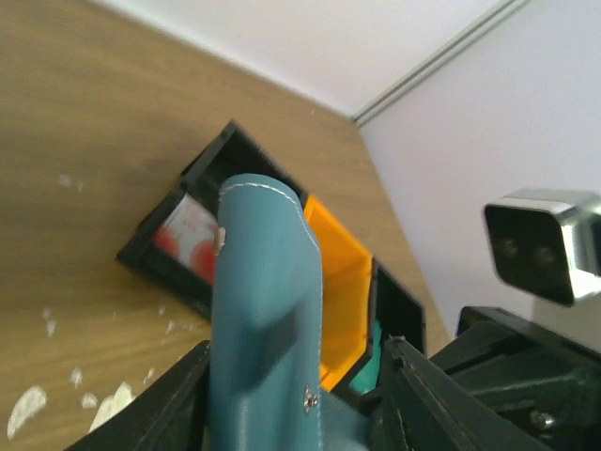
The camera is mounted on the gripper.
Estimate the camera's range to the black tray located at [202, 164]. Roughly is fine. 32cm
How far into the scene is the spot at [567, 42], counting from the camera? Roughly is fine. 65cm
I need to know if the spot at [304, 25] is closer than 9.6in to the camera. no
